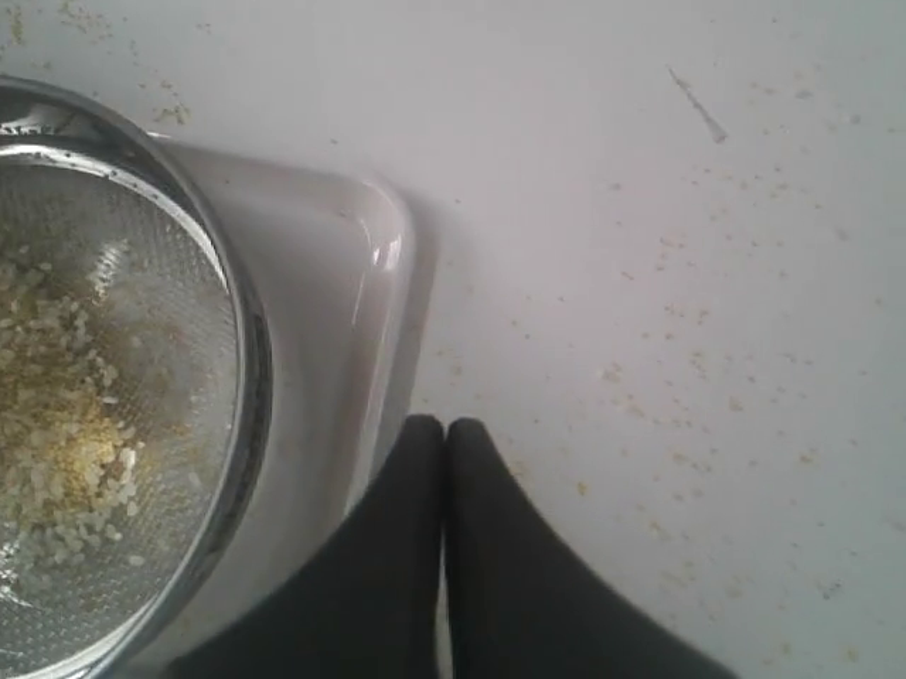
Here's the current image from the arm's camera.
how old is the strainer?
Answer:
Can't tell the strainer's age from a photo.
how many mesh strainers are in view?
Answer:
There is one mesh strainer, partly cut off at the left edge.
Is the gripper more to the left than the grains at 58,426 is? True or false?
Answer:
false
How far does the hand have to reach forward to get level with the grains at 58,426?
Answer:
111 mm
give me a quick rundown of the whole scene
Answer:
A metal mesh strainer holding pale grains and some yellowish finer bits sits at the left, over a light-coloured tray with rounded corners. The white surface around it is scattered with small yellow-brown specks. Dark gripper fingers poke in from the bottom.
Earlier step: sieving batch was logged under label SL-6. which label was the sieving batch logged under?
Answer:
The sieving batch was logged under SL-6.
